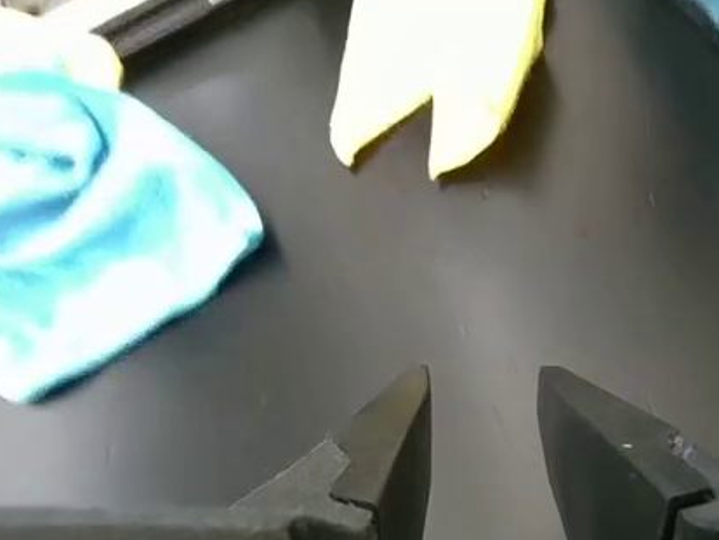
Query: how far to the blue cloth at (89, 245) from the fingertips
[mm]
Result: approximately 284 mm
